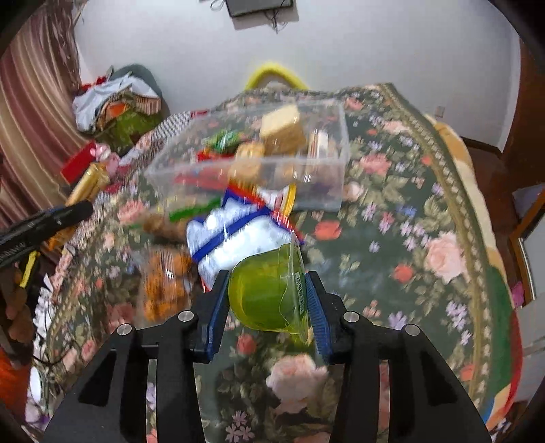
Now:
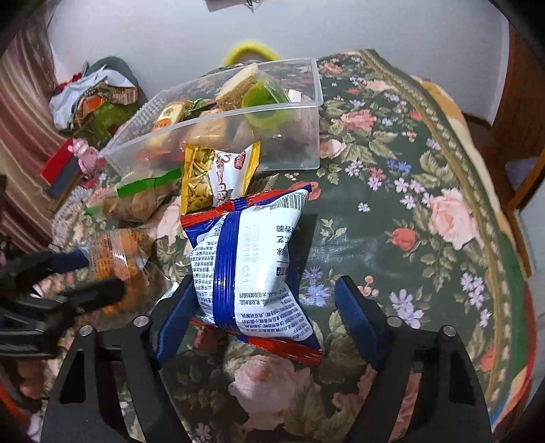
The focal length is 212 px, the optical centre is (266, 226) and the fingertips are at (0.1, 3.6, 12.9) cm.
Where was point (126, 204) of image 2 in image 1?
[172, 226]
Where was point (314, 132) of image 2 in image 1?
[340, 180]
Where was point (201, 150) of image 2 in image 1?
[243, 186]
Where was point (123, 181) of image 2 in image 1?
[170, 207]
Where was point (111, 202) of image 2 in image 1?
[155, 222]
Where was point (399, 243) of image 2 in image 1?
[399, 277]
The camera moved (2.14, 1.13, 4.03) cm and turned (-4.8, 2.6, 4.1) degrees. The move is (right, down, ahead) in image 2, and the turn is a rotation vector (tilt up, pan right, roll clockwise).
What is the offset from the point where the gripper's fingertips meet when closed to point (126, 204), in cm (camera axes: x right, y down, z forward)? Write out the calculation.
Same point in image 1: (172, 226)
Lens distortion: too large to triangulate
Depth by eye ≈ 17.0 cm
Right of the camera ≈ -13.4 cm
Down from the camera ≈ -2.1 cm
Offset = (right, down, depth) − fingertips = (-13.4, -2.1, 17.0) − (0.1, 3.6, 12.9) = (-13.5, -5.7, 4.1) cm
Is that point where the fingertips would close? no
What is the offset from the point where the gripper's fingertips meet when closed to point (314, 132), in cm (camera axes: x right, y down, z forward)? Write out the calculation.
Same point in image 1: (340, 180)
Lens distortion: too large to triangulate
Depth by eye ≈ 15.4 cm
Right of the camera ≈ 3.9 cm
Down from the camera ≈ -7.5 cm
Offset = (right, down, depth) − fingertips = (3.9, -7.5, 15.4) − (0.1, 3.6, 12.9) = (3.8, -11.1, 2.5) cm
Is that point where the fingertips would close? no
